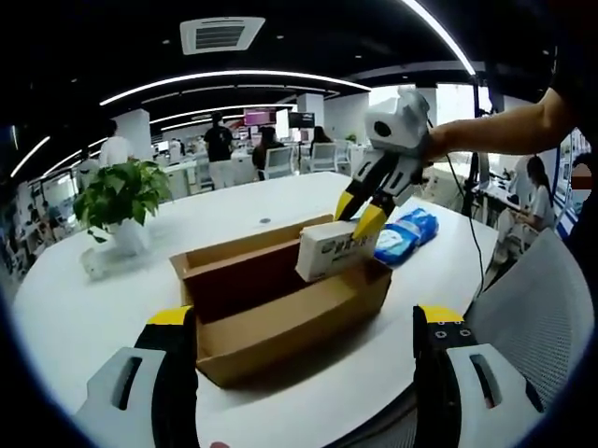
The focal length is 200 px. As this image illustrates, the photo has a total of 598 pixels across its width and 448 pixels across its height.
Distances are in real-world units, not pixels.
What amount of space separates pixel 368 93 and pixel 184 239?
21.358 feet

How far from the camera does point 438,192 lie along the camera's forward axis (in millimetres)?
2607

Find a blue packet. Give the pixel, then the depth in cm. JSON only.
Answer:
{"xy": [408, 233], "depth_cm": 46.8}

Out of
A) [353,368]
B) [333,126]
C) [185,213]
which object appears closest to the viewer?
[353,368]

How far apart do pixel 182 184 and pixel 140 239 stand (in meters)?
2.688

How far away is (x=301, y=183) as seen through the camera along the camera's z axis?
109.8 cm

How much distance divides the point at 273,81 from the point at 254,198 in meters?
5.464

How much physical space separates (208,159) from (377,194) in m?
2.954

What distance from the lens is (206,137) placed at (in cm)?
239.6

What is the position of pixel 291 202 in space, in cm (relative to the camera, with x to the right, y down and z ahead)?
(-6.0, -8.5, 82.4)

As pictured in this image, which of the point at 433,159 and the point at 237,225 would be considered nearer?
the point at 433,159

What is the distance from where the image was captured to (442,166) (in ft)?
6.710

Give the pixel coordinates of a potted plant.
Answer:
(121, 196)

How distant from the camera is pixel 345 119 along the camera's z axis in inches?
239.33

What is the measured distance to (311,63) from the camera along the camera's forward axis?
363.1 cm

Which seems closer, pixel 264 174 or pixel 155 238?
pixel 155 238

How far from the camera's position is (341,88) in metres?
5.600

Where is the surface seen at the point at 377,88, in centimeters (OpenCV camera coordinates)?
(221.2, -409.2, 471.8)

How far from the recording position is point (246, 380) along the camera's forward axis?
0.191 m

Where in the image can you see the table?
(93, 308)

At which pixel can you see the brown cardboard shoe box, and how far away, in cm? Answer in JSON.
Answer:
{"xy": [280, 322], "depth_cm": 29.1}
